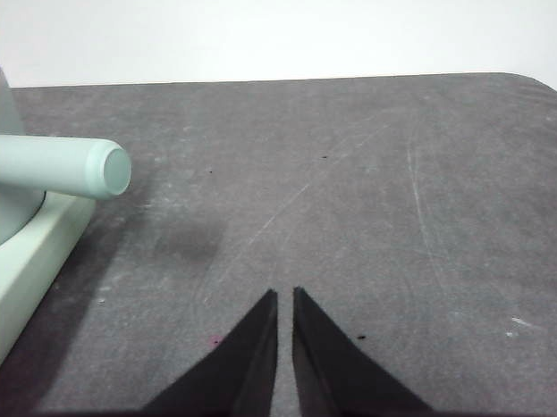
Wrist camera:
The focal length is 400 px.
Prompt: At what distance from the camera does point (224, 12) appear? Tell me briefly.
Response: Close to 631 mm.

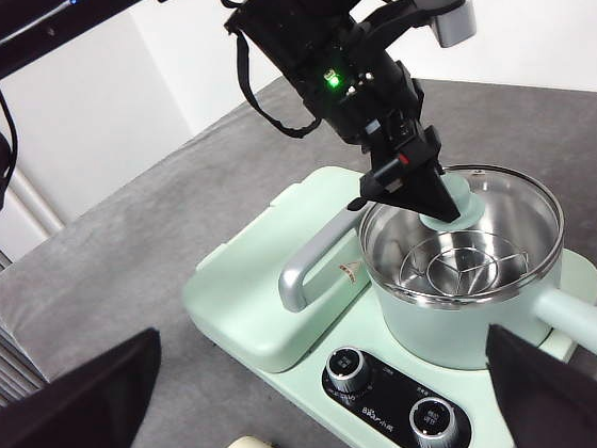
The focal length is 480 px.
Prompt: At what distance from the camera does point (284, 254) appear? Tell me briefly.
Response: Close to 505 mm.

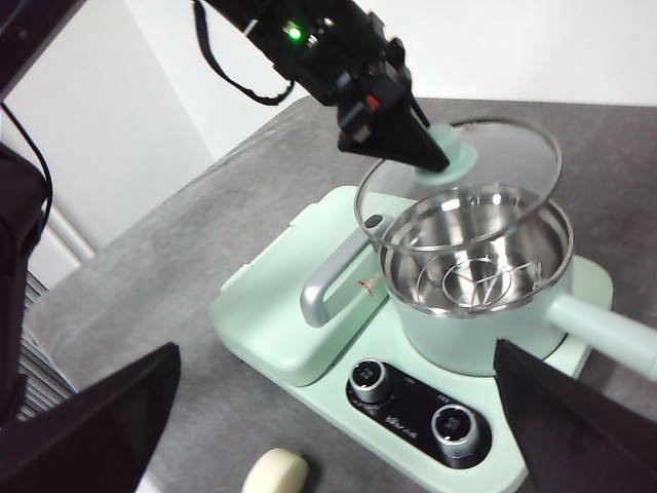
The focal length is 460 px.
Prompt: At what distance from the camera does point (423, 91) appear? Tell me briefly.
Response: Close to 920 mm.

